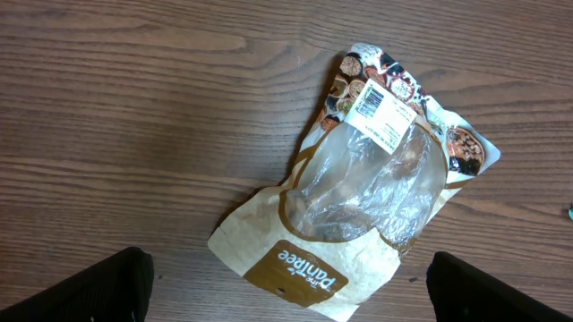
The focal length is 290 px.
**What is the projected distance from the fingertips to the bag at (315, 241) along the approach direction?**
4.0 inches

**Required end-effector translation to the white label at (380, 115)?**
right: 2.7 inches; up: 0.3 inches; forward: 5.5 inches

**The bag sideways from the fingers: how far?**
right: 0.8 inches

